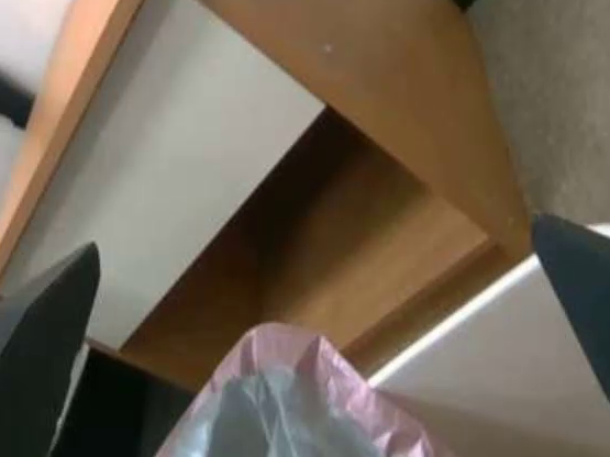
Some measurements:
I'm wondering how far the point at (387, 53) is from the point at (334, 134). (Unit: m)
0.276 m
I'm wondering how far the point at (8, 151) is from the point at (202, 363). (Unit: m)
0.359 m
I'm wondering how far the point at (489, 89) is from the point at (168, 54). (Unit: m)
0.456 m
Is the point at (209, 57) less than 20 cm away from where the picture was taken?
nope
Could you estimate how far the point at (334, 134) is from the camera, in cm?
78.0 cm
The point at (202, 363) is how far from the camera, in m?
0.696 m
